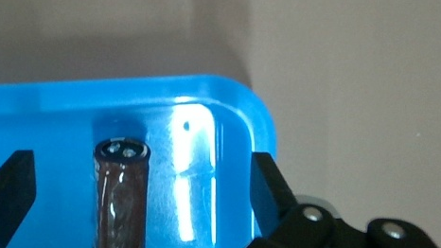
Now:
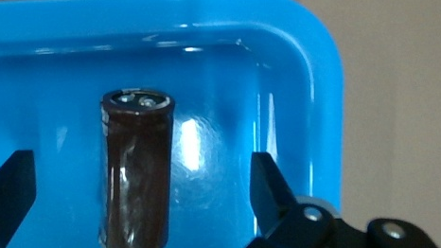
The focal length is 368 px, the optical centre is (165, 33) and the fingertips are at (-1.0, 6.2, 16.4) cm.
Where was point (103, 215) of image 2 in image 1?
[95, 237]
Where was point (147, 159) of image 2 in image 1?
[128, 198]
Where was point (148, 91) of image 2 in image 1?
[130, 140]
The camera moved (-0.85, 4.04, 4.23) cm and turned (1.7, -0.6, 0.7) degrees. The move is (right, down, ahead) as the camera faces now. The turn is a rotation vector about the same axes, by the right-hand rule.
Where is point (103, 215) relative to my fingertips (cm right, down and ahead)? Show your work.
In image 1: (95, 237)
Lens distortion: small
Corrected for the turn = (95, 237) rotated by (-1.7, 0.6, -0.7) degrees = (100, 252)
Shift in y = 252 − 215 = 37 px
Pixels from centre = 252 − 33 = 219 px
Depth = (focal length × move down − pixels from centre × move ahead) / shift = (368 × 4.04 − 219 × 4.23) / 37 = (1486.72 − 926.37) / 37 = 560.35 / 37 = 15.1 cm
Right of the camera = (x − centre x) × depth / focal length = (103 − 165) × 15.1 / 368 = -2.5 cm
Down from the camera = (y − centre y) × depth / focal length = (215 − 33) × 15.1 / 368 = 7.5 cm
Offset = (right, down, depth) − fingertips = (-2.5, 7.5, 15.1) − (-1.0, 6.2, 16.4) = (-1.5, 1.3, -1.3) cm
Would the fingertips close on that exact spot? maybe
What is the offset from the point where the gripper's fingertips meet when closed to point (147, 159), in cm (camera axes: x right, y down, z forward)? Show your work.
In image 1: (128, 198)
Lens distortion: small
Corrected for the turn = (128, 198) rotated by (-1.7, 0.6, -0.7) degrees = (134, 212)
Shift in y = 212 − 159 = 53 px
Pixels from centre = 212 − 33 = 179 px
Depth = (focal length × move down − pixels from centre × move ahead) / shift = (368 × 4.04 − 179 × 4.23) / 53 = (1486.72 − 757.17) / 53 = 729.55 / 53 = 13.8 cm
Right of the camera = (x − centre x) × depth / focal length = (147 − 165) × 13.8 / 368 = -0.7 cm
Down from the camera = (y − centre y) × depth / focal length = (159 − 33) × 13.8 / 368 = 4.7 cm
Offset = (right, down, depth) − fingertips = (-0.7, 4.7, 13.8) − (-1.0, 6.2, 16.4) = (0.3, -1.5, -2.6) cm
Would the fingertips close on that exact spot? maybe
